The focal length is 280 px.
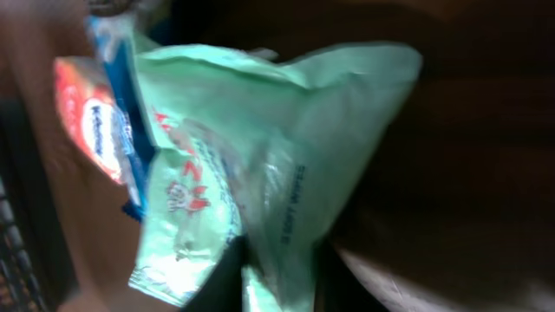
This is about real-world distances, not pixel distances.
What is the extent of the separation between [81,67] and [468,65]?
0.177 metres

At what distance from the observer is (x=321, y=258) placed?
0.253 ft

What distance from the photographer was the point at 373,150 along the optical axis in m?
0.080

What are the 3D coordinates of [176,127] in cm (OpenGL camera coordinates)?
(-3.4, 0.9, -9.6)

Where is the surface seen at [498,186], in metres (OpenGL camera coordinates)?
(0.053, -0.008, -0.066)

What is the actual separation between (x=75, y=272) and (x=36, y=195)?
0.128m

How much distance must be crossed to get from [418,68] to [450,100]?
0.037ft

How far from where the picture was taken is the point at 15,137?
1.256 ft

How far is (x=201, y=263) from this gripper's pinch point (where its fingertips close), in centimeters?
2.9

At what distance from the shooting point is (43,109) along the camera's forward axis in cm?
31.3

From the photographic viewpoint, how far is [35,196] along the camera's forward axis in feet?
1.303

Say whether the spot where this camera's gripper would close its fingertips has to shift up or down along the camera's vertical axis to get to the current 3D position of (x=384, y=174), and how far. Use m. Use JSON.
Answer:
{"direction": "up", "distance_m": 0.029}

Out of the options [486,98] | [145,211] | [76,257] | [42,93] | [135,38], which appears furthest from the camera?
[76,257]

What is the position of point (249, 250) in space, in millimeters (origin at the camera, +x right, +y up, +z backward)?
(-8, -29, -86)

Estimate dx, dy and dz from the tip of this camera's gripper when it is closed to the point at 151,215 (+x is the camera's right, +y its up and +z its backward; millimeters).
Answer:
(-50, 10, -19)

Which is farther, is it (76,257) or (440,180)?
(76,257)

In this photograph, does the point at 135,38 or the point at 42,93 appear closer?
the point at 135,38

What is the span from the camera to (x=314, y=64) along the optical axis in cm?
7.9

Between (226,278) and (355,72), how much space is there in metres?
0.061

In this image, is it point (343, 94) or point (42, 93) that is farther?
point (42, 93)

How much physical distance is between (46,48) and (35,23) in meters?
0.026

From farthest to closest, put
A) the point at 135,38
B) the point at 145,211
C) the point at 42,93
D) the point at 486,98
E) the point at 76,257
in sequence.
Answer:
the point at 76,257
the point at 42,93
the point at 145,211
the point at 135,38
the point at 486,98

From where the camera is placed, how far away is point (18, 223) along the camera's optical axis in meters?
0.367

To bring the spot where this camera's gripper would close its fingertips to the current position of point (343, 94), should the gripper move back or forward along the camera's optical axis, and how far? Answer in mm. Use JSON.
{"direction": "back", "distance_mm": 18}

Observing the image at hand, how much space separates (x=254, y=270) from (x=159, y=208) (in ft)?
0.160

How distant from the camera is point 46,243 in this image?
40.9cm

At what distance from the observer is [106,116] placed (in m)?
0.136
